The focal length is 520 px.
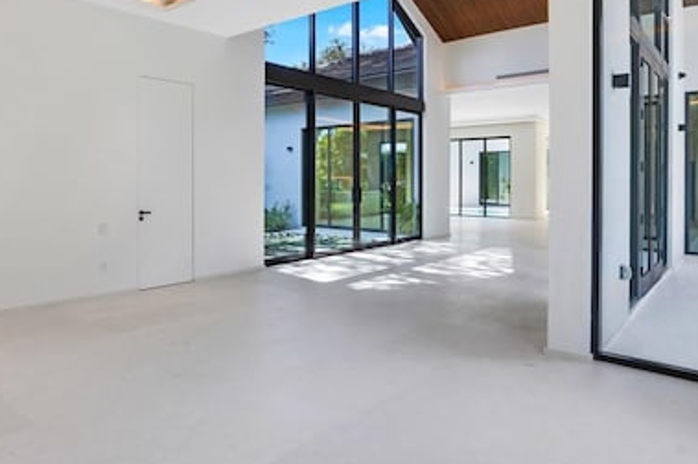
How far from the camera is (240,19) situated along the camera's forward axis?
19.4ft

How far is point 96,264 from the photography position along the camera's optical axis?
5.48m

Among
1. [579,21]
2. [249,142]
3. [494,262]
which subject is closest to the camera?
[579,21]

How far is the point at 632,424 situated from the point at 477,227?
11.0m

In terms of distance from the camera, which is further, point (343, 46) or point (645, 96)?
point (343, 46)

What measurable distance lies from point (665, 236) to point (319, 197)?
4.69 meters

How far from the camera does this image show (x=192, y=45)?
6.25m

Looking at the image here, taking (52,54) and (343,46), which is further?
(343,46)

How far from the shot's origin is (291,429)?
2.80 metres

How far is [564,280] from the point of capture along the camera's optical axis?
4.16m

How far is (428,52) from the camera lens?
1077cm

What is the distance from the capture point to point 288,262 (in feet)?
26.0

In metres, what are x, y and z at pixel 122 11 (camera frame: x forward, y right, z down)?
(5.42, -2.61, -2.53)

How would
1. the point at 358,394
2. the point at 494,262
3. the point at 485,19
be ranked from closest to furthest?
the point at 358,394 < the point at 494,262 < the point at 485,19

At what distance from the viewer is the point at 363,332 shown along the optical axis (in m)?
4.56

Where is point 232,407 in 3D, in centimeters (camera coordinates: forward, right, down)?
(301, -69, 101)

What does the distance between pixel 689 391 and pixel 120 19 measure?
19.8ft

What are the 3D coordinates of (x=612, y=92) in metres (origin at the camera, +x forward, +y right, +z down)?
(4.29, 1.99, -1.09)

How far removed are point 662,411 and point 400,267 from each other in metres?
4.58

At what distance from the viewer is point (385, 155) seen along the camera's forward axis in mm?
10069

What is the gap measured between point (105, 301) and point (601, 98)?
4.92 metres

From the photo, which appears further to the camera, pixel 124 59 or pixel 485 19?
pixel 485 19

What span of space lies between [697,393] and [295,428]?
99.7 inches
